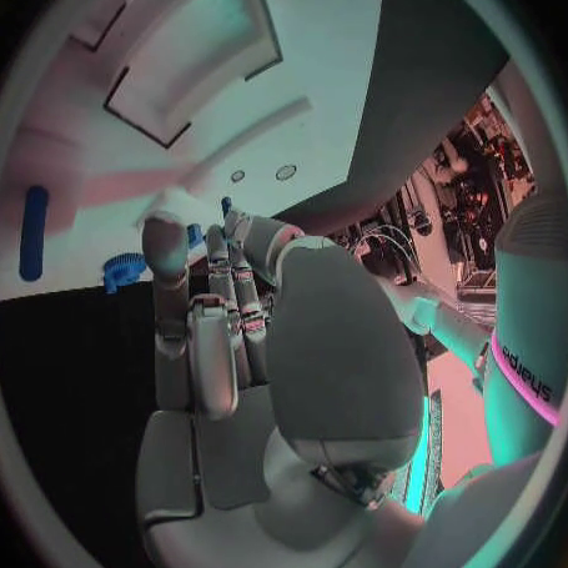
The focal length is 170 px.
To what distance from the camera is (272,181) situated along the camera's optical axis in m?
0.171

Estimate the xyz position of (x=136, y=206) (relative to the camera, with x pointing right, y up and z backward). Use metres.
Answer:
(-0.126, 0.054, -0.107)

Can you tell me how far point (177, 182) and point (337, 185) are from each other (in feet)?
0.756

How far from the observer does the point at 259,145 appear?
115mm

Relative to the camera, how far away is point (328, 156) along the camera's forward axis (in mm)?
167

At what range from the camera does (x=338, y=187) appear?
0.266 meters

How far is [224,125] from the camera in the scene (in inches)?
3.46

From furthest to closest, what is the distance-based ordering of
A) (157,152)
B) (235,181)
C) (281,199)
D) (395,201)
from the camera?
(395,201)
(281,199)
(235,181)
(157,152)

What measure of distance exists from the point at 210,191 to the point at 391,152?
25.0 centimetres

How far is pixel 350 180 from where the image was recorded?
25.0 centimetres

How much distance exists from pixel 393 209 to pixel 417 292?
260mm

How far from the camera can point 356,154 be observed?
0.589 ft

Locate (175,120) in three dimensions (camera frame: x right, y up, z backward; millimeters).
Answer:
(-51, 62, -56)

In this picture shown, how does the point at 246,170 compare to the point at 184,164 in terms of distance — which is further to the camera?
the point at 246,170

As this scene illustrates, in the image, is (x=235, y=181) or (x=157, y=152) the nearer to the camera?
(x=157, y=152)

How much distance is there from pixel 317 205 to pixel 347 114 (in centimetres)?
19.7

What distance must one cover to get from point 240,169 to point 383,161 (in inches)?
8.90

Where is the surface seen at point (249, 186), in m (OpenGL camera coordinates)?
(-0.036, 0.081, -0.163)

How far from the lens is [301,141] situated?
5.12 inches

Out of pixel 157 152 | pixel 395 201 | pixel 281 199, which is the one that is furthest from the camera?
pixel 395 201

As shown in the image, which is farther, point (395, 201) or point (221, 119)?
point (395, 201)

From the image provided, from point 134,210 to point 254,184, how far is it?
11.8 centimetres

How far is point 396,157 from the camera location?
0.211 metres
